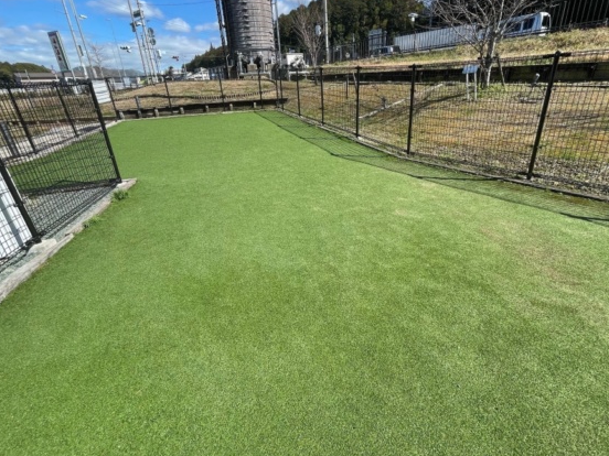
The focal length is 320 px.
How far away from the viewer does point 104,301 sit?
2.59 m

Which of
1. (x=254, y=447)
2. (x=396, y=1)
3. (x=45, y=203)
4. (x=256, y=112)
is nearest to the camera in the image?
(x=254, y=447)

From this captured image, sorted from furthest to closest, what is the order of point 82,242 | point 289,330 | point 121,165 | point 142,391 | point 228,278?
point 121,165 > point 82,242 > point 228,278 > point 289,330 > point 142,391

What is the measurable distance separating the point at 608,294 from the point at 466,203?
1.82 m

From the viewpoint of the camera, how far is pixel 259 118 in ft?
37.7

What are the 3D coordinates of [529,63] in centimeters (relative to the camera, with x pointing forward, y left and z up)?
(1048, -768, 564)

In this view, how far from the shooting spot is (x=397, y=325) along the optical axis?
2.15m

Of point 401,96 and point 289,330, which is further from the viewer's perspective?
point 401,96

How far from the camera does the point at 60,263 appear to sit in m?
3.16

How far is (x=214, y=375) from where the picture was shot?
1.89 m

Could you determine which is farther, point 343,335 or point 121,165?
point 121,165

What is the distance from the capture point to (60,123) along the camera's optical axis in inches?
304

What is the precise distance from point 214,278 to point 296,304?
82 cm

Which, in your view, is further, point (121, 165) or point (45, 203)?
point (121, 165)

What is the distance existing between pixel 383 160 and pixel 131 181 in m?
4.32

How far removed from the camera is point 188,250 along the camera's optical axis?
10.7 feet

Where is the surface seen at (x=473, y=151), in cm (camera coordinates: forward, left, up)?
(591, -322, 146)

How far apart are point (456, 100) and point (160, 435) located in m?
10.1

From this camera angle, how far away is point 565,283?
2423mm

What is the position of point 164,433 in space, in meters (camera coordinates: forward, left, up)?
(1.61, 0.67, -0.99)

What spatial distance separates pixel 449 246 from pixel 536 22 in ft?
69.5

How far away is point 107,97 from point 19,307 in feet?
57.7

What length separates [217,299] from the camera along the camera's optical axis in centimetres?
253
